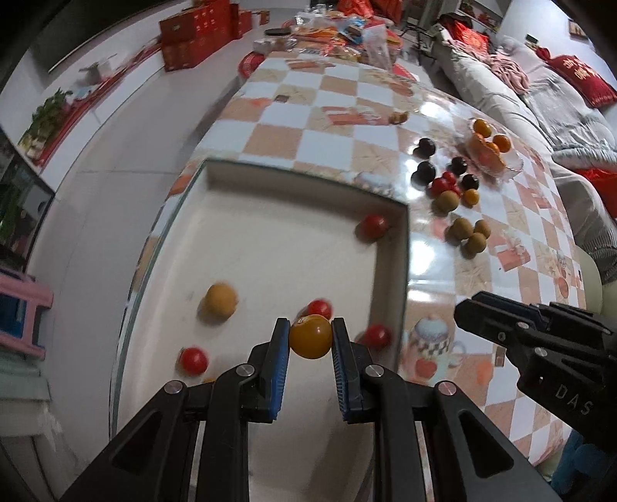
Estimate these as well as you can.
Query: Could you check which is nearer to the camera, the point at (277,124) or the point at (154,216)?
Result: The point at (277,124).
Query: between the point at (180,80) and the point at (326,260) which is further from camera
Result: My answer is the point at (180,80).
Query: which one closer to camera, the point at (506,212) or the point at (376,264)?
Result: Pretty sure it's the point at (376,264).
